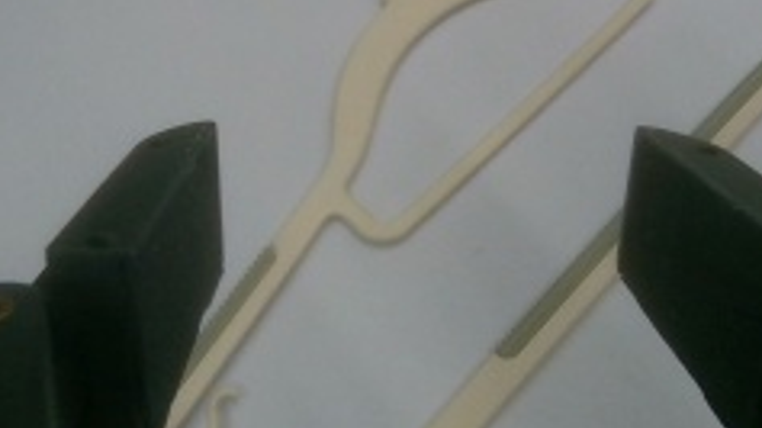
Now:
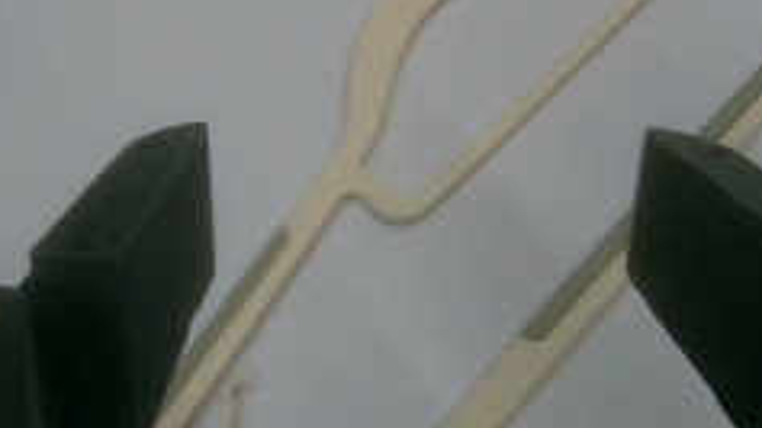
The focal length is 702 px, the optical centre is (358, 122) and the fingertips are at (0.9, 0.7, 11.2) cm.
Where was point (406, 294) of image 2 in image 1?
[386, 312]
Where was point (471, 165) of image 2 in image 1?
[450, 189]
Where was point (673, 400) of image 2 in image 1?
[637, 412]
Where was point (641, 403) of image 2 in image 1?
[608, 415]
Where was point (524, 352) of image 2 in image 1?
[496, 368]
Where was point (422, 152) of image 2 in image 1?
[404, 177]
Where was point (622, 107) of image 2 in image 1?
[596, 133]
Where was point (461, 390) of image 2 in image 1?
[436, 405]
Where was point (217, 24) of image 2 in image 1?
[209, 48]
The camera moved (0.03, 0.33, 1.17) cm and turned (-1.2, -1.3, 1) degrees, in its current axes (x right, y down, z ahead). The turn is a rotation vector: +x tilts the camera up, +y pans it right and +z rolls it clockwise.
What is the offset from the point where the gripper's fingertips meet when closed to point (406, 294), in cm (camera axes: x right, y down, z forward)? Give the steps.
Match in image 1: (386, 312)
Lens distortion: small
Corrected for the turn = (386, 312) rotated by (1.2, 1.3, -1) degrees = (405, 296)
Shift in y = 296 − 294 = 2 px, too small to triangulate
Estimated depth ≈ 20.6 cm
Right of the camera = (x − centre x) × depth / focal length = (406 − 358) × 20.6 / 702 = 1.4 cm
Down from the camera = (y − centre y) × depth / focal length = (294 − 122) × 20.6 / 702 = 5.0 cm
From the fingertips = (right, down, depth) − fingertips = (1.4, 5.0, 20.6) − (0.9, 0.7, 11.2) = (0.5, 4.3, 9.4) cm
Between the fingers? no
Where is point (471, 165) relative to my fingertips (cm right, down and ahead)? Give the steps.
Match in image 1: (450, 189)
Lens distortion: small
Corrected for the turn = (450, 189) rotated by (1.2, 1.3, -1) degrees = (467, 173)
Shift in y = 173 − 165 = 8 px, too small to triangulate
Estimated depth ≈ 22.2 cm
Right of the camera = (x − centre x) × depth / focal length = (471 − 358) × 22.2 / 702 = 3.6 cm
Down from the camera = (y − centre y) × depth / focal length = (165 − 122) × 22.2 / 702 = 1.4 cm
From the fingertips = (right, down, depth) − fingertips = (3.6, 1.4, 22.2) − (0.9, 0.7, 11.2) = (2.7, 0.7, 11.0) cm
Between the fingers? no
